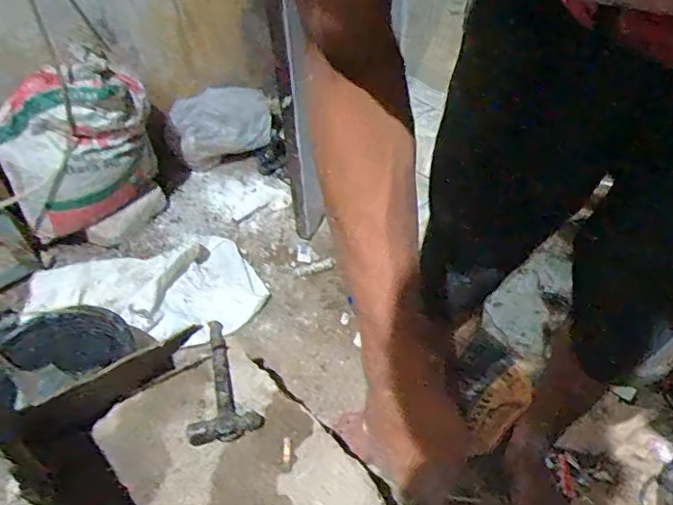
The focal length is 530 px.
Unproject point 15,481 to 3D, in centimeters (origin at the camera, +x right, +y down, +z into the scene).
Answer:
(-28.6, 20.5, 49.8)

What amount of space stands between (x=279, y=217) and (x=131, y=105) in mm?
441

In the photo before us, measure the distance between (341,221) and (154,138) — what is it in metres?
1.06

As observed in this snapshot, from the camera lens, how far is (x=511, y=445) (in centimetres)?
95.5

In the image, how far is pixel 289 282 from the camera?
127.5cm

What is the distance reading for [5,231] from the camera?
4.238 ft

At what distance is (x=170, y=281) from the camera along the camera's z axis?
1.25m

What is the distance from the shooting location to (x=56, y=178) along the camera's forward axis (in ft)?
4.08

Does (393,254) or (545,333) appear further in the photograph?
(545,333)

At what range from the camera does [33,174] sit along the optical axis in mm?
1201

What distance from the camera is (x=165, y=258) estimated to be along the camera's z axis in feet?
4.37

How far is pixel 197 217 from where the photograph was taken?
57.02 inches

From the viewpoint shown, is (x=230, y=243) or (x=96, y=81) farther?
(x=230, y=243)

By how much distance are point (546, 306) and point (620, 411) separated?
0.28 meters

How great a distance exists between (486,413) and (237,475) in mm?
506

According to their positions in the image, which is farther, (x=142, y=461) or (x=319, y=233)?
(x=319, y=233)

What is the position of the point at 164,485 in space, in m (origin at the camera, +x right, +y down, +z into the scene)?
(-0.223, 0.303, 0.710)

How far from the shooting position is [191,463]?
735 mm

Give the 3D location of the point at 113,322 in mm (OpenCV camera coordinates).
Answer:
(-442, 140, 1093)

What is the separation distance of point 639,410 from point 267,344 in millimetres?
759

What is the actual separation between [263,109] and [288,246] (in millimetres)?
423

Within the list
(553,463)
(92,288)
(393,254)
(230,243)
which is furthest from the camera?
(230,243)

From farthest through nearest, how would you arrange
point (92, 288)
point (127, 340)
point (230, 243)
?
1. point (230, 243)
2. point (92, 288)
3. point (127, 340)
